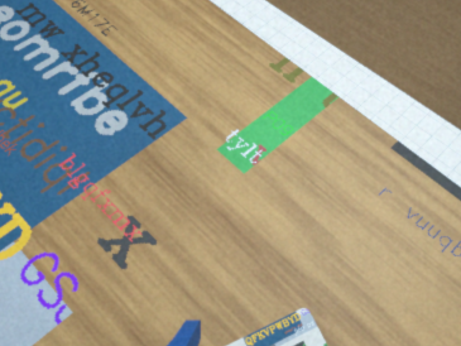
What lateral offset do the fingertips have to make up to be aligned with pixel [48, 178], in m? Left 0.14 metres
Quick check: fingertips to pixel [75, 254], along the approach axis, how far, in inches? Approximately 4 inches
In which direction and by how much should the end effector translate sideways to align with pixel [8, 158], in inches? Left 6 inches
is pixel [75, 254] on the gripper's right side No
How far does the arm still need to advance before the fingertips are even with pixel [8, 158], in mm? Approximately 127 millimetres
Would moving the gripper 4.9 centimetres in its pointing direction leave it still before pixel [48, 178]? Yes
